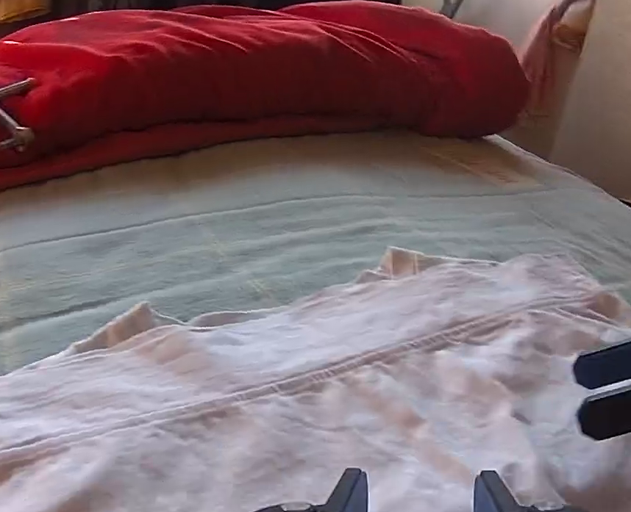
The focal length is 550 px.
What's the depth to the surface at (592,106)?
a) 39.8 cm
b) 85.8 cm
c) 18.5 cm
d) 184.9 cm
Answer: d
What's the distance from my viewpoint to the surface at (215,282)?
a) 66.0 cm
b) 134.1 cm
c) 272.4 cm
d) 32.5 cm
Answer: d
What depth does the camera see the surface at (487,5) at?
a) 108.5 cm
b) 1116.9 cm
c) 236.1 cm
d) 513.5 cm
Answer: c
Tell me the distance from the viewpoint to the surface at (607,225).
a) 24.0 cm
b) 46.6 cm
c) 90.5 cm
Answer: b
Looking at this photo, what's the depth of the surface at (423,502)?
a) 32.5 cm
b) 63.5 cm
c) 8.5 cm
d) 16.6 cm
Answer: d
